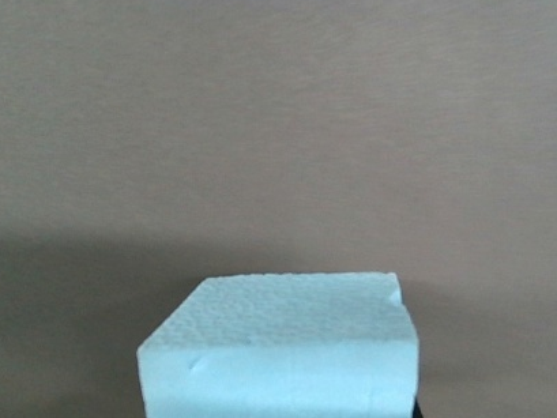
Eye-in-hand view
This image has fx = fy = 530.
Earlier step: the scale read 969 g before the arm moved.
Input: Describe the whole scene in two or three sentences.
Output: A pale blue block with a lightly textured top sits at the bottom of the view, partly cut off by the edge of the photo. Behind it is a plain, grey-brown surface with a darker, shadowed area around the block. The rest of the surface looks empty.
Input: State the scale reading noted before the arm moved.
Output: 969 g
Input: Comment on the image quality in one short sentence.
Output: The image is somewhat soft and grainy, with dim, uneven lighting on the background.
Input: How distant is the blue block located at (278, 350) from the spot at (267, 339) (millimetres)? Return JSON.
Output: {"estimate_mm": 5}
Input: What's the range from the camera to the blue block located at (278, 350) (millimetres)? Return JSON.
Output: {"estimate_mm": 104}
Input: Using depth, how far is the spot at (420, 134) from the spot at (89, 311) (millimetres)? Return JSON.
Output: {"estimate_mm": 126}
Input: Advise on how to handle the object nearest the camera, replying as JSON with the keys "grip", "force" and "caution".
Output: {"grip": "close on two opposite flat sides", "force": "start gently and increase only if it slips", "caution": "avoid the small nicks on its surface and edges, as it may dent"}
